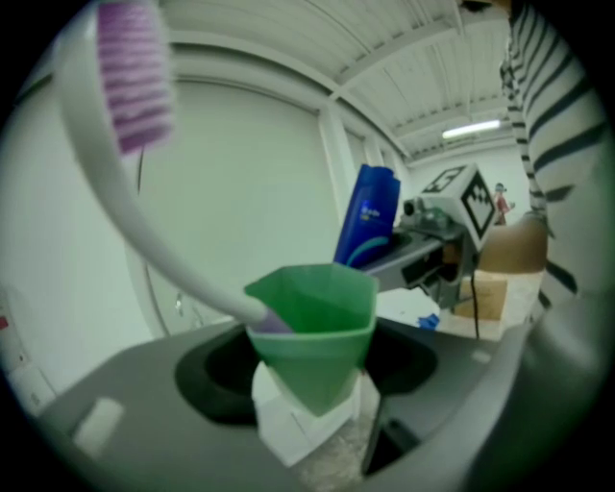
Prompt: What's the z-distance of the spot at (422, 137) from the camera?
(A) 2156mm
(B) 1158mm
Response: A

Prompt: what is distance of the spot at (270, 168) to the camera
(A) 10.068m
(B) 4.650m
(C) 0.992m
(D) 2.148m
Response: C

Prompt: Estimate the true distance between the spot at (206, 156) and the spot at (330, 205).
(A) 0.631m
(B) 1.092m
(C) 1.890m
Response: B

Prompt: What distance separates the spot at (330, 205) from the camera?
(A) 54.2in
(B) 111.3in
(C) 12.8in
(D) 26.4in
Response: A

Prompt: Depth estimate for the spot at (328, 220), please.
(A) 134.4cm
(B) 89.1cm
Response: A

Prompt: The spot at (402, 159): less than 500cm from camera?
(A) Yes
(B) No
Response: A

